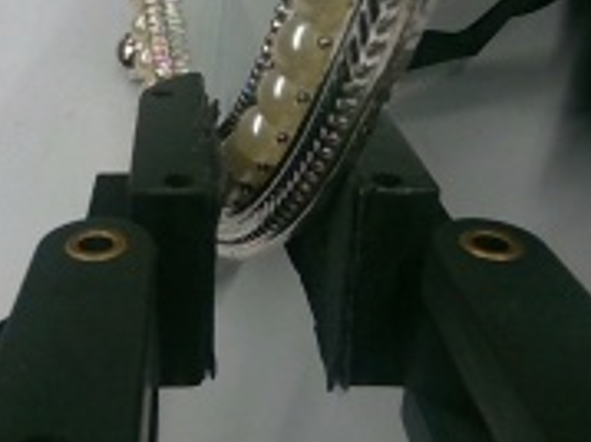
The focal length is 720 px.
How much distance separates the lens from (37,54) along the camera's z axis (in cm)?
18.8

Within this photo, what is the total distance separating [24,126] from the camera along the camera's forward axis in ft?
0.58

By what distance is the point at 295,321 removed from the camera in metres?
0.14

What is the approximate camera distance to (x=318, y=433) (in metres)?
0.13

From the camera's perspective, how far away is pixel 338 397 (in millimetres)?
135

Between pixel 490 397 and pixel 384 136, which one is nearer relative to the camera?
pixel 490 397

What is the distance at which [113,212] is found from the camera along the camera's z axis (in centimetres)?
8.9

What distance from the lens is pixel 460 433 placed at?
8.3 cm

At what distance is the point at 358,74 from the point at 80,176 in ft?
0.34

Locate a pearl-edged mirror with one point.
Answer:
(331, 21)

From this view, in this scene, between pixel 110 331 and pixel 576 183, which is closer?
pixel 110 331

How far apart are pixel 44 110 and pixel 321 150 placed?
0.382 ft

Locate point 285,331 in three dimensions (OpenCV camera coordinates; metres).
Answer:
(-0.002, 0.021, 0.142)

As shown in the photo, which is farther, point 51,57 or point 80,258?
point 51,57

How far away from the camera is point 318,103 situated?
82 mm

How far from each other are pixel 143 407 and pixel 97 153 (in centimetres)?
12.0

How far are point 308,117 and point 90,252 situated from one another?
0.03m

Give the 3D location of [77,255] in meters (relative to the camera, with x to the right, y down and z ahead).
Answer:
(-0.023, 0.004, 0.075)
